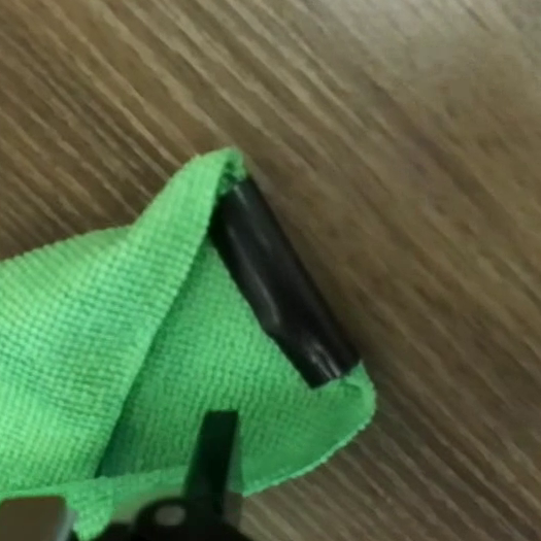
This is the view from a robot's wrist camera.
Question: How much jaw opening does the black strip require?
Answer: 1.5 cm.

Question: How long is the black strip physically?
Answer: 4.9 cm.

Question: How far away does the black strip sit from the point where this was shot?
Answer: 17.1 cm.

